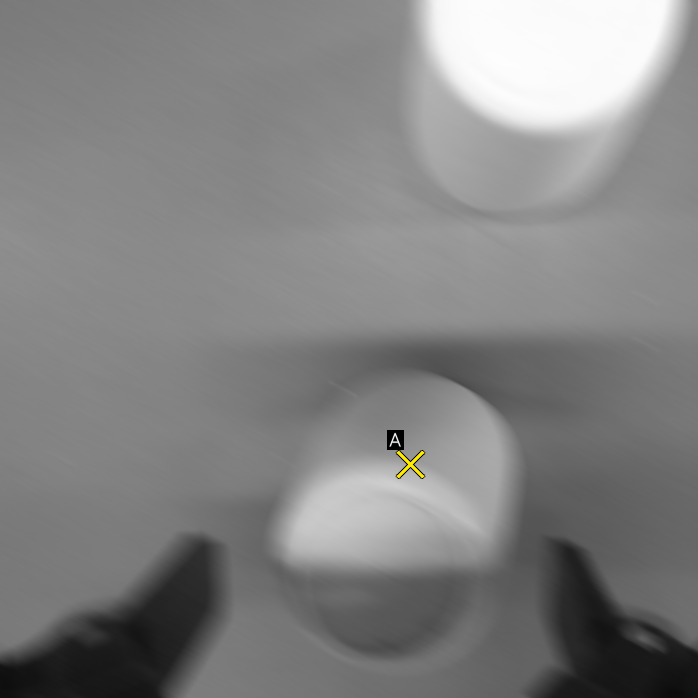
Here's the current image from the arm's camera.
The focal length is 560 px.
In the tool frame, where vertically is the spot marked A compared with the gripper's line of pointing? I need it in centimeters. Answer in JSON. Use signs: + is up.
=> {"up_cm": 3.5}
